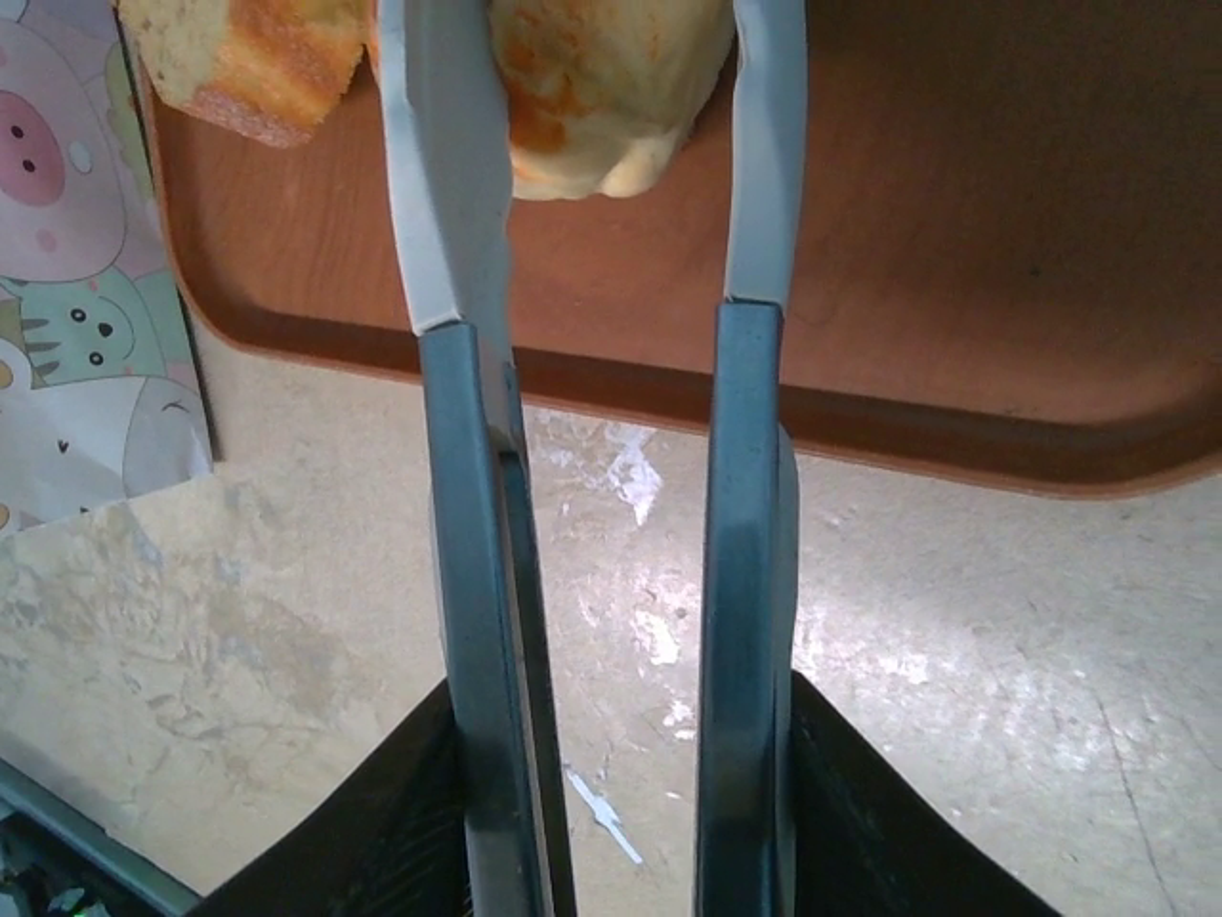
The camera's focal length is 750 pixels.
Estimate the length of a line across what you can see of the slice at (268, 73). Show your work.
Real size ~ 4.7 cm
Edge pixels: (147, 73), (354, 73)
Size in pixels = 354 - 147 = 207 px
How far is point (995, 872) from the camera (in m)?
0.052
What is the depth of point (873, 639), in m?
0.161
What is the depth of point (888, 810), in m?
0.061
